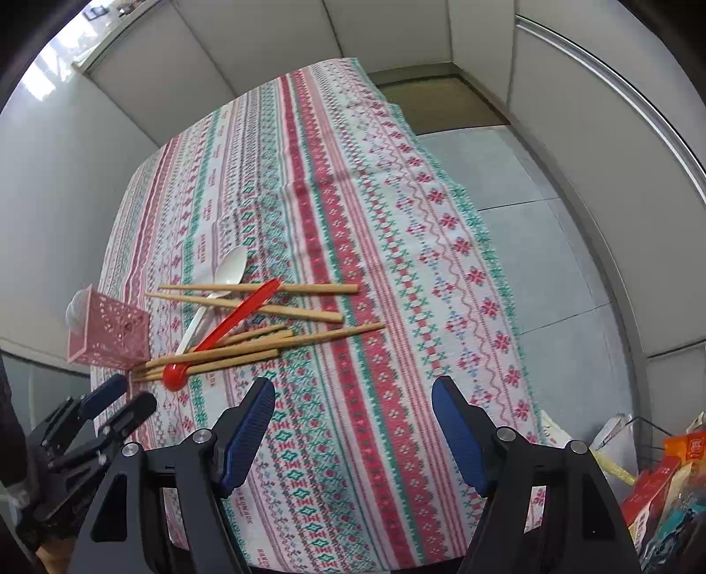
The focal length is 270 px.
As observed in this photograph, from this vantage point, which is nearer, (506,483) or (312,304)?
(506,483)

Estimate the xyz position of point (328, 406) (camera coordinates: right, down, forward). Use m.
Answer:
(-0.020, 0.076, 0.208)

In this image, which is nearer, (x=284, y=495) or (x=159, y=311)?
(x=284, y=495)

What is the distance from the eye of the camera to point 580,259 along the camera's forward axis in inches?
18.38

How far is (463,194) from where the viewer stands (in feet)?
0.756

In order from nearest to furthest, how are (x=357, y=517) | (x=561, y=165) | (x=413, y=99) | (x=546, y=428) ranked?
(x=357, y=517) < (x=546, y=428) < (x=561, y=165) < (x=413, y=99)

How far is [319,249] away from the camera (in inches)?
9.65

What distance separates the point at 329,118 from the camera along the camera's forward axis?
307mm

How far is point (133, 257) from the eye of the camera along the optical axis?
0.341 metres

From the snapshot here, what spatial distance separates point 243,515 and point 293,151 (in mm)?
419

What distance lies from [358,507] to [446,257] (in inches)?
8.58

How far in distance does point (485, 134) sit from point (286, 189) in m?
0.707

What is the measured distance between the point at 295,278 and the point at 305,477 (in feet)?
0.575

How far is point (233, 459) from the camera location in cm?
6.9

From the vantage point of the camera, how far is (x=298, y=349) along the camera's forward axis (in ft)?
0.739

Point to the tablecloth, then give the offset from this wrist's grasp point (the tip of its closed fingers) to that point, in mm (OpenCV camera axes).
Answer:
(353, 212), offset (-2, -130, 119)

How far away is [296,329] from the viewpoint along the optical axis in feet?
0.755

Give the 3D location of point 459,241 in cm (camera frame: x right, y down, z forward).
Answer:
(9.0, -5.9, 21.5)
